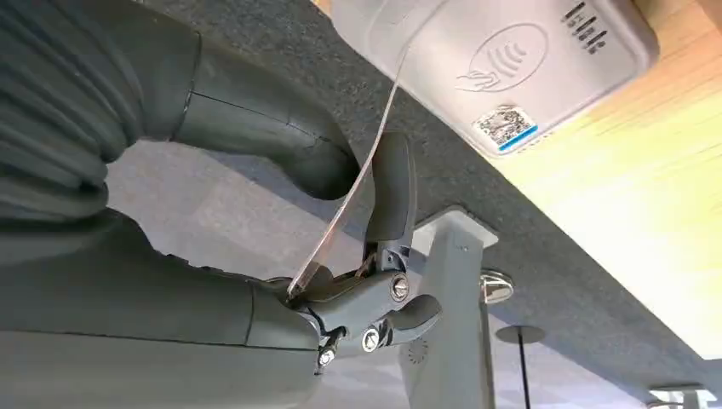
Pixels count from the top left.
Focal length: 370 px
What depth does the camera see the sensor at <503, 64> at?
1) 0.16m
2) 0.09m
3) 0.05m
4) 0.03m
=> 1
Taking depth into account, what's the distance between the surface at <165, 247> and the surface at <519, 235>?
1) 2.77m
2) 1.80m
3) 0.76m
4) 1.17m
=> 2
If I'm looking through this camera, how far away is the surface at <458, 108>?
1) 0.18m
2) 0.36m
=> 1
Compare the depth of the surface at <454, 384> and the surface at <512, 204>; which is closer to the camera?
1) the surface at <454, 384>
2) the surface at <512, 204>
=> 1
